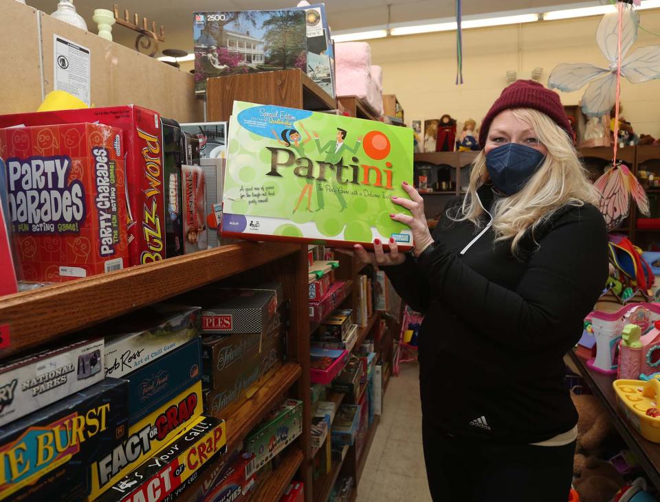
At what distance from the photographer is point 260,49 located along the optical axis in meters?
1.50

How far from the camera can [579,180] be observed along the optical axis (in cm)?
120

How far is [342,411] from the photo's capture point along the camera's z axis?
2.45m

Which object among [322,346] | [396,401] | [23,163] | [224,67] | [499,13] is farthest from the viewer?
[499,13]

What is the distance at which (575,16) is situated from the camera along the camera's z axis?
464 cm

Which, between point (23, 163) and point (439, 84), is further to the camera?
point (439, 84)

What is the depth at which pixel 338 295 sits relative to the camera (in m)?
2.21

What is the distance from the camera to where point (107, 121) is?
2.43 feet

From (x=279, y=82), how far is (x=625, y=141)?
201 inches

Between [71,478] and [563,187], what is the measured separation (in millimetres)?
1224

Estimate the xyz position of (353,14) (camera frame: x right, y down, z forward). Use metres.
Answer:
(0.30, -3.01, 5.44)

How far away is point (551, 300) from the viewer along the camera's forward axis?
1020 millimetres

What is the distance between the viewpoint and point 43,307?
50 cm

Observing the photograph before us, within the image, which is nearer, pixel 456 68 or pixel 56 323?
pixel 56 323

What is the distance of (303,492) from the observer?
1.49 meters

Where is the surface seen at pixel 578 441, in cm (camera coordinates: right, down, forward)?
(133, 102, 229)

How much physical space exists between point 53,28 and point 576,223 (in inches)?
54.1

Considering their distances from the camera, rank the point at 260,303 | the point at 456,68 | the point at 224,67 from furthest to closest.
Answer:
the point at 456,68 > the point at 224,67 > the point at 260,303

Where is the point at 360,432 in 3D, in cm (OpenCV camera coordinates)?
(19, 115, 271)

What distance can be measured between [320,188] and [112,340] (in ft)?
1.66

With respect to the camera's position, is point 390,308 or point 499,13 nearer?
point 390,308

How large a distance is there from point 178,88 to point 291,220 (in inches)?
36.4

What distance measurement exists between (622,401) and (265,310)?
1308mm
